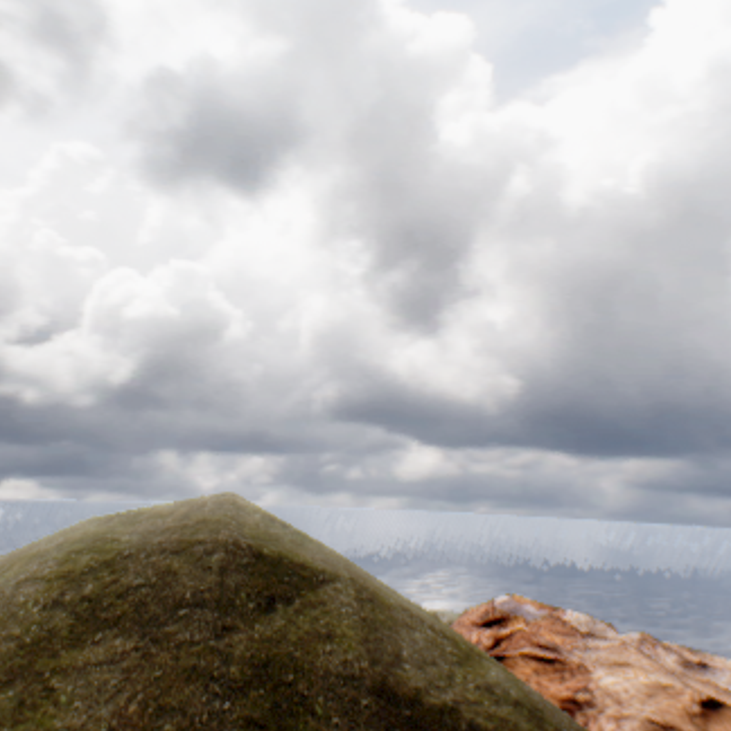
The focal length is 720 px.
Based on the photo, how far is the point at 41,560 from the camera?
11.4m

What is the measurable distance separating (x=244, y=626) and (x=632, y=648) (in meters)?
21.9

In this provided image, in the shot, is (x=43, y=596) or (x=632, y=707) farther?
(x=632, y=707)

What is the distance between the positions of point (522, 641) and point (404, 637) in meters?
14.8

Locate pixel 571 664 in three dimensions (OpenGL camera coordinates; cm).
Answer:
(519, -787, -2235)

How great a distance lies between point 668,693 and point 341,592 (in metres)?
12.4

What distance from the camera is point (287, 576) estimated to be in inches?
450

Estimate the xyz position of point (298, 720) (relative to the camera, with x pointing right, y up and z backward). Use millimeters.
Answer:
(-896, -4006, -9040)

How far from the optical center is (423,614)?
520 inches

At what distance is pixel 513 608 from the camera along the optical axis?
105ft

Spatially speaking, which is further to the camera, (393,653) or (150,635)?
(393,653)

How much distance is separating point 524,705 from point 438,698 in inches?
64.8

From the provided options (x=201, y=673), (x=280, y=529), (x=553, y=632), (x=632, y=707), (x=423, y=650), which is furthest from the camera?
(x=553, y=632)

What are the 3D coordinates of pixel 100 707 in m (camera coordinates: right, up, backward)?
(-3.16, -3.92, -8.72)

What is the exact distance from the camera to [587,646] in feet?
92.7

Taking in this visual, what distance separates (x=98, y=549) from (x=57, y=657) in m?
2.32

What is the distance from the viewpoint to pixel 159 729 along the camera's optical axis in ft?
28.0

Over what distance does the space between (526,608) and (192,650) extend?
970 inches

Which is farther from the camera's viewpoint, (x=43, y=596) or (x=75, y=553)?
(x=75, y=553)

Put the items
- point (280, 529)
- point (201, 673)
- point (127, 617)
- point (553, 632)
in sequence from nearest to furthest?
point (201, 673) < point (127, 617) < point (280, 529) < point (553, 632)

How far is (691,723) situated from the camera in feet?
63.2

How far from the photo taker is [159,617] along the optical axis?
10.1 metres

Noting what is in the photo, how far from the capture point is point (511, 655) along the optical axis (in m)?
22.7
